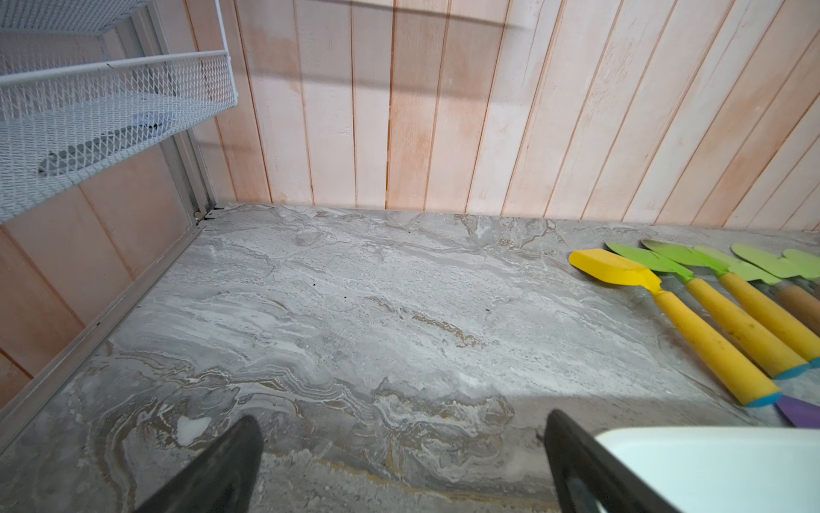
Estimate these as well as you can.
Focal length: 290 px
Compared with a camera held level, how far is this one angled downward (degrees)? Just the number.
36

